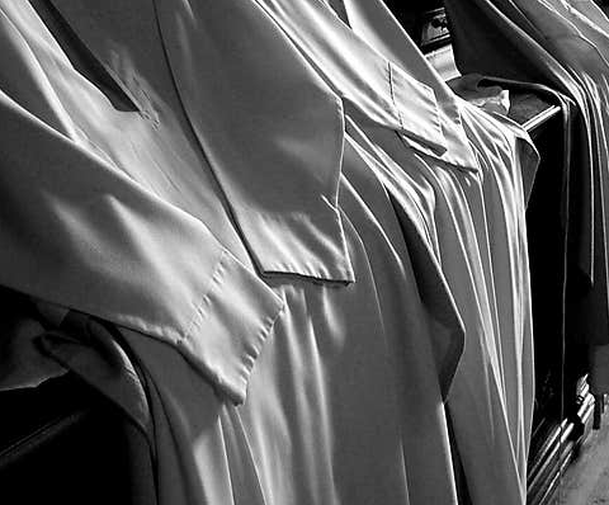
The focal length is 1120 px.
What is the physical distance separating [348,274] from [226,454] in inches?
13.7

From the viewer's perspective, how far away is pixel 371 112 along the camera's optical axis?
6.25 feet

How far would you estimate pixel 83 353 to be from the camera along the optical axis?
112cm

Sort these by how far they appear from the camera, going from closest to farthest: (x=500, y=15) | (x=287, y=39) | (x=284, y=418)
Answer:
(x=284, y=418) → (x=287, y=39) → (x=500, y=15)

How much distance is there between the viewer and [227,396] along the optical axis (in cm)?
117

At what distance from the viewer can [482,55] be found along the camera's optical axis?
2.81 meters

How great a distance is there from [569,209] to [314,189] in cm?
121

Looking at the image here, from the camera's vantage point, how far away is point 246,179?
4.94 feet

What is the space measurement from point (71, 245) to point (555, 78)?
1751 millimetres

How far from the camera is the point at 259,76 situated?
1598 millimetres

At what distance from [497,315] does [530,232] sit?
1.84 feet

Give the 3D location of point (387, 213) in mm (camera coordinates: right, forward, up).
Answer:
(121, 1633, 56)

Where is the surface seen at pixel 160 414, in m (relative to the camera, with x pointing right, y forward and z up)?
(-0.14, 1.11, -0.16)

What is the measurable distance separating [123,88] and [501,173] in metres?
0.80

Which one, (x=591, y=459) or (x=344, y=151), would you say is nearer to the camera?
(x=344, y=151)

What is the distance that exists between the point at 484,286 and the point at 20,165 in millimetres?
954

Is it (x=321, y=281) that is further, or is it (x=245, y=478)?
(x=321, y=281)

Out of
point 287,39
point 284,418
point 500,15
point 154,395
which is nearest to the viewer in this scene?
point 154,395

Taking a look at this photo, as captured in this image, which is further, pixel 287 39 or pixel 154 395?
pixel 287 39

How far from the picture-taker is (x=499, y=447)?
179 centimetres

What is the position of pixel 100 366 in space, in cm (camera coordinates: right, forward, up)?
(-20, 111, -11)

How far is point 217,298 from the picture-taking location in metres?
1.22

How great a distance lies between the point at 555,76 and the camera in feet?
8.65
